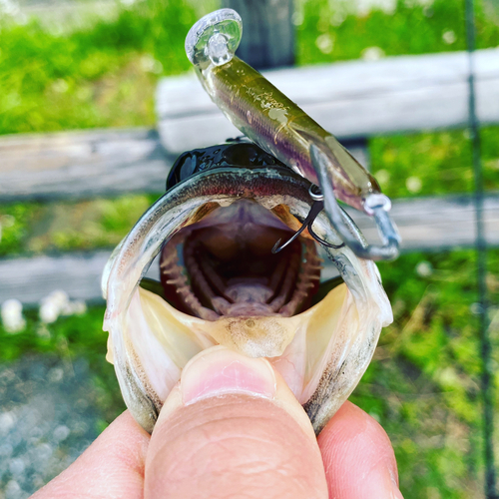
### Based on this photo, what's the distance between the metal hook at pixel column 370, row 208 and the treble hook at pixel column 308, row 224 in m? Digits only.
0.023

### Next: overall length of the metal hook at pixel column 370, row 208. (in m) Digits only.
0.020

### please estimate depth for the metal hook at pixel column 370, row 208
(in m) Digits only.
0.102

